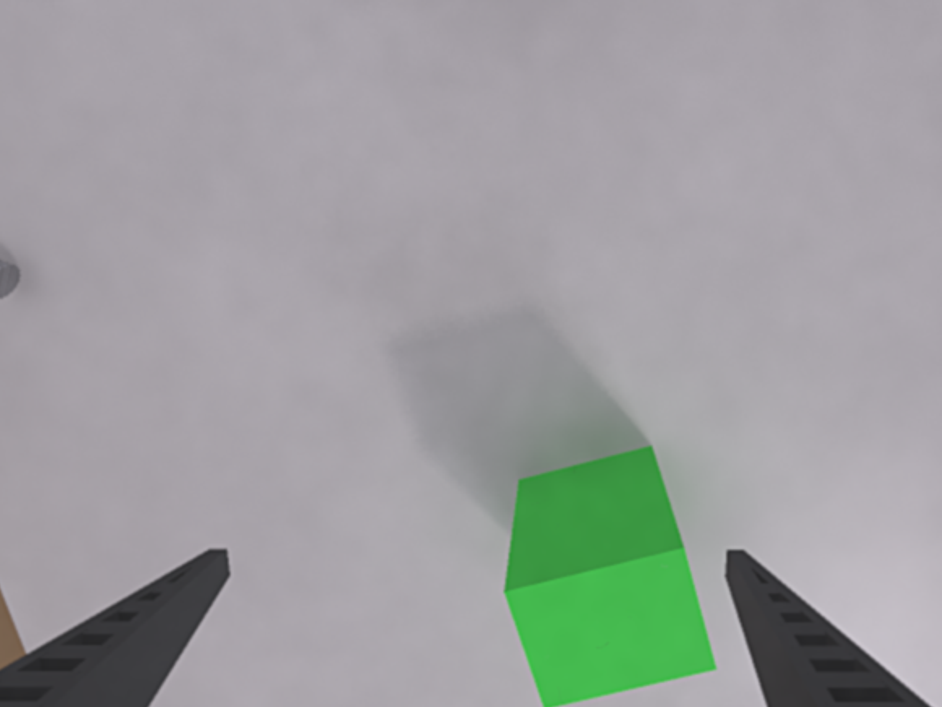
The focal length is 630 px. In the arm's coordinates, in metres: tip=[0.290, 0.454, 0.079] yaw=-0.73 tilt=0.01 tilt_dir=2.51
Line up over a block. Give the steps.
Block: at (603, 581)
Going straight down, the gripper lands at: (521, 346)
Gap right in the image ≈ 0.030 m
Gap up in the image ≈ -0.054 m
Image right, in the arm's axes = (cos(yaw), sin(yaw)) = (cos(-0.73), sin(-0.73)) = (0.745, -0.667)
Image up, in the arm's axes = (-sin(yaw), cos(yaw)) = (0.667, 0.745)
Move = gap right * image right + gap up * image up = 0.030 * (0.745, -0.667) + (-0.054) * (0.667, 0.745) = (-0.014, -0.060) m
Goal = tip + move = (0.290, 0.454) + (-0.014, -0.060) = (0.276, 0.394) m
Distance to move = sqrt((-0.014)^2 + (-0.060)^2) = 0.062 m
Lined up before moving (within 0.02 m)? 0.062 >= 0.02, so no
